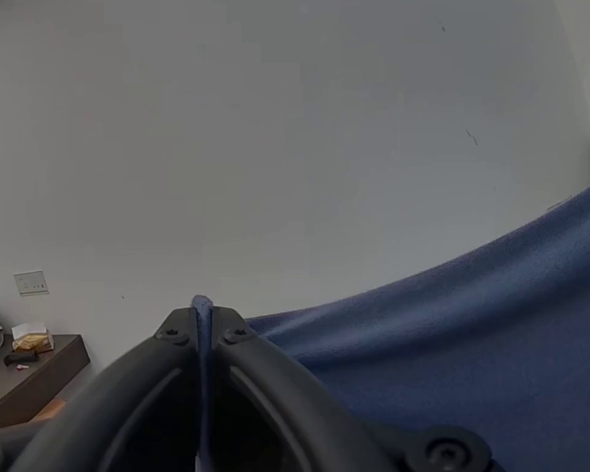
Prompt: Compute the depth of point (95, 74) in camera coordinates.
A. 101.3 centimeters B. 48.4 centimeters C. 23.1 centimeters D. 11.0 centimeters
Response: A

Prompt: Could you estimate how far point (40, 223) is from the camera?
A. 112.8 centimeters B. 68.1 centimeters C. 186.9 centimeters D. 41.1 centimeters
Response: A

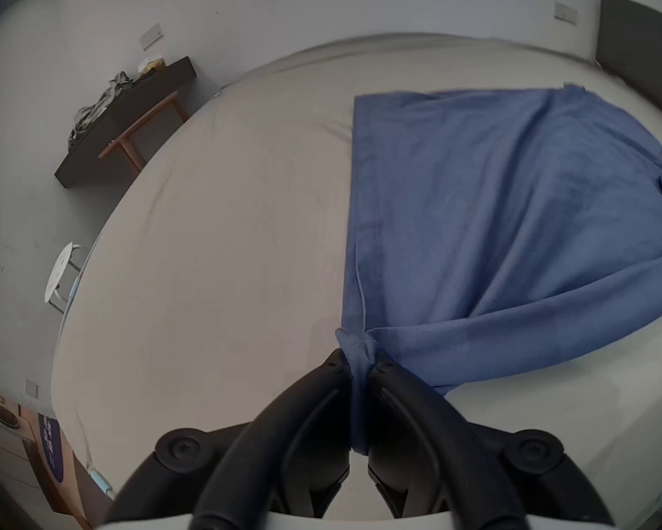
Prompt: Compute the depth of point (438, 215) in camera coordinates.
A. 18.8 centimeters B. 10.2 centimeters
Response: A

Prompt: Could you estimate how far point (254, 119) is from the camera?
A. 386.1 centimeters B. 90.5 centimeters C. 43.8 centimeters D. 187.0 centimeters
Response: C

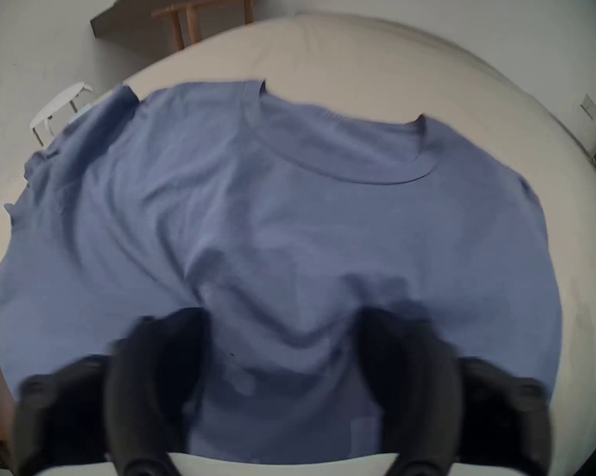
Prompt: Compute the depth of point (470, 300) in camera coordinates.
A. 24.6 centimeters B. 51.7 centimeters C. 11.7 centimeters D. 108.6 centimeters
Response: C

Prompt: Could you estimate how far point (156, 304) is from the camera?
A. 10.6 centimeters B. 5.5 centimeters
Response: A

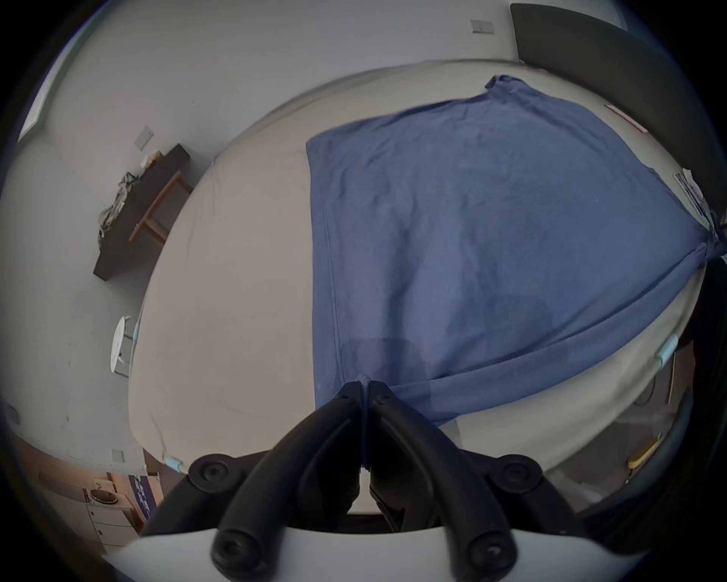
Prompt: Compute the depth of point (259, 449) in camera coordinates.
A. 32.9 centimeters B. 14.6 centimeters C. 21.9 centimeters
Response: B

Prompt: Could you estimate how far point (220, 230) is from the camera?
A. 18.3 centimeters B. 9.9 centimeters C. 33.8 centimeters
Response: C

